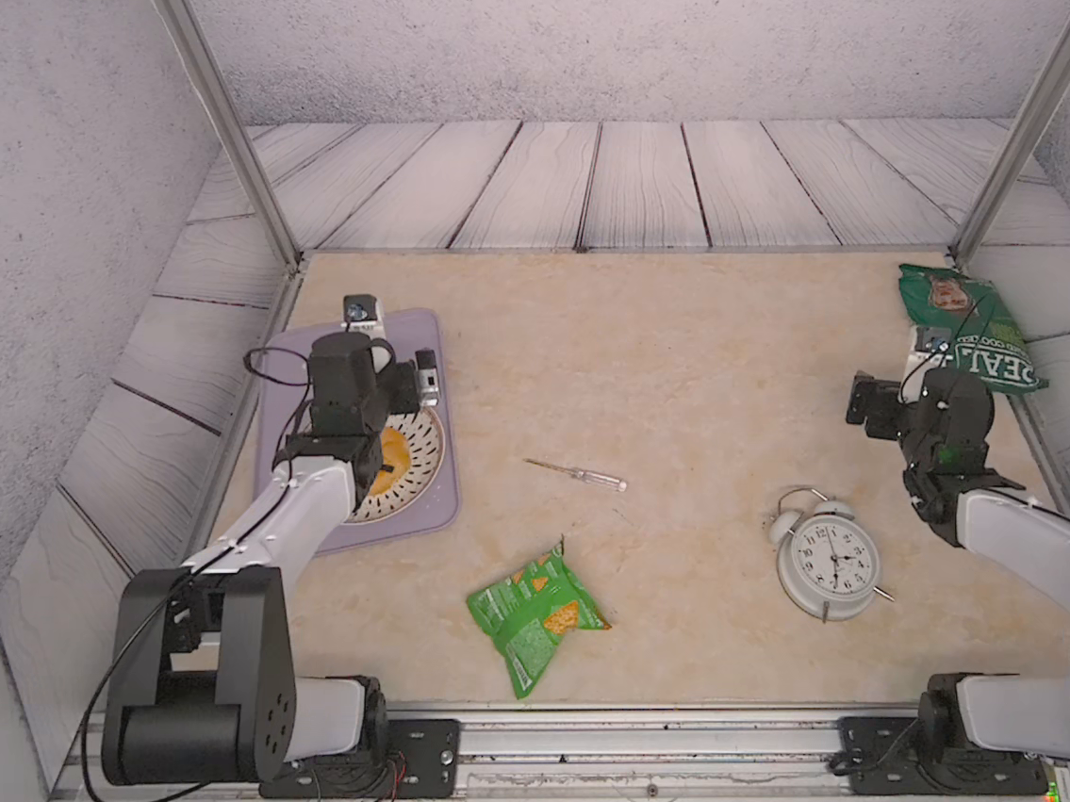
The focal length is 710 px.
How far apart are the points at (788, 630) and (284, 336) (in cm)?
84.3
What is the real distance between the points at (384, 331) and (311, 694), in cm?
37.3
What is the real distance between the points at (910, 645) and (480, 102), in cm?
90.5
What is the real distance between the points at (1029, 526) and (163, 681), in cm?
62.5
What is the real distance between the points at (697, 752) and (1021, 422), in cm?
65.3
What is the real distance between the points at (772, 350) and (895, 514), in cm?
29.5
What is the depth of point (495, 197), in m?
1.186
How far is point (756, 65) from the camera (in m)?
1.010
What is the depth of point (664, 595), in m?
0.862
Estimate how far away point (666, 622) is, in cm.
84.0
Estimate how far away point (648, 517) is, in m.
0.928
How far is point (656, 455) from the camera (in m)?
0.988
